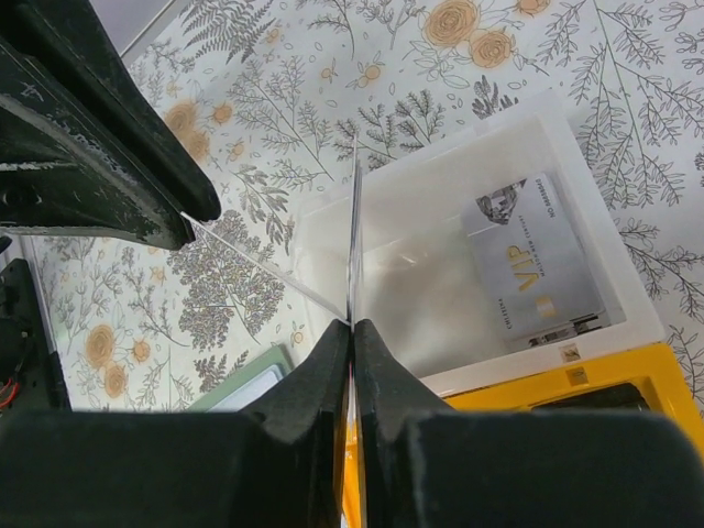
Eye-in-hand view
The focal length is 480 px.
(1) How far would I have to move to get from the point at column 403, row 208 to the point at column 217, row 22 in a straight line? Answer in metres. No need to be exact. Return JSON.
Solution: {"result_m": 0.31}
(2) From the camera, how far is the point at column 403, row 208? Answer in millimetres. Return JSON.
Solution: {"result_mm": 279}
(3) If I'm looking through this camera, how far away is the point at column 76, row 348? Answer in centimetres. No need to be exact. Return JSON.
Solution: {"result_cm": 45}
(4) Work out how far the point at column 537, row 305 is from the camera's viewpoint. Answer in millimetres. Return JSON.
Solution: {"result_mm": 262}
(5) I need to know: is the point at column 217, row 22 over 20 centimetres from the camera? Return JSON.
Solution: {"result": true}
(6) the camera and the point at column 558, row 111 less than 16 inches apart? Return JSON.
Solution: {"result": true}
